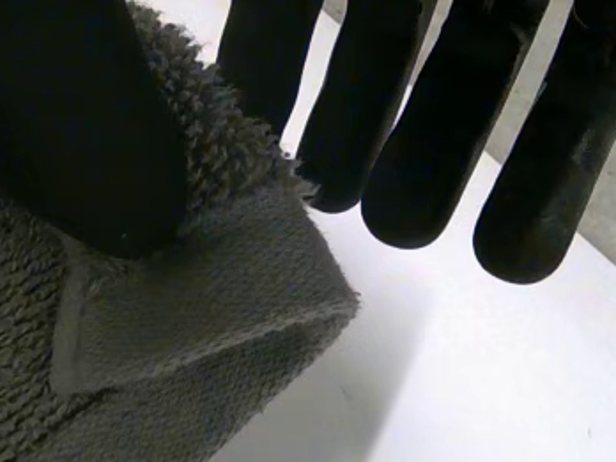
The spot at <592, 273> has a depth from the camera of 0.452m.
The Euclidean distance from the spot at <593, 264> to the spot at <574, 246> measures 0.021m.
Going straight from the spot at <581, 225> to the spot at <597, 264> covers 0.043m.
